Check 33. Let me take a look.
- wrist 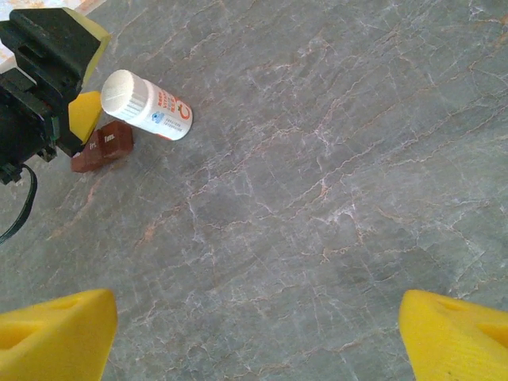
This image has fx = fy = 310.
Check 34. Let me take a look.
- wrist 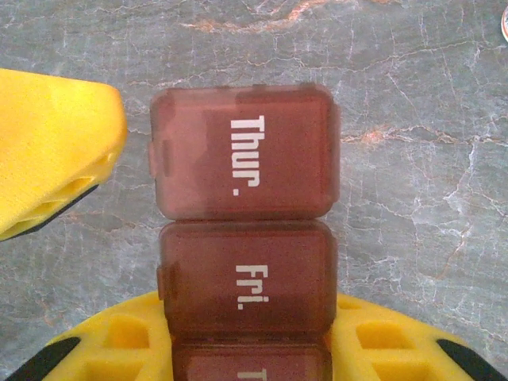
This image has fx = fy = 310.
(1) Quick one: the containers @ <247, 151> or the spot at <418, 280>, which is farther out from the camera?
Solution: The spot at <418, 280>
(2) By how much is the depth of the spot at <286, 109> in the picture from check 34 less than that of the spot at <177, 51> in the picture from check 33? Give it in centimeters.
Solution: 30 cm
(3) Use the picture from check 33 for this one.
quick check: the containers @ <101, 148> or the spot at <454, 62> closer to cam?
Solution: The spot at <454, 62>
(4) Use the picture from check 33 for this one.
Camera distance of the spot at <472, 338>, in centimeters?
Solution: 6 cm
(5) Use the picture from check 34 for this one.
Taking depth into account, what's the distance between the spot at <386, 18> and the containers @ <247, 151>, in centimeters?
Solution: 21 cm
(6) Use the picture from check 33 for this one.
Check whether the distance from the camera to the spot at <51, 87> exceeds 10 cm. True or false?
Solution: True
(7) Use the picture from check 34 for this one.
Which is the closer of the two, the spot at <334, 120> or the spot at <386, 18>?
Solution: The spot at <334, 120>
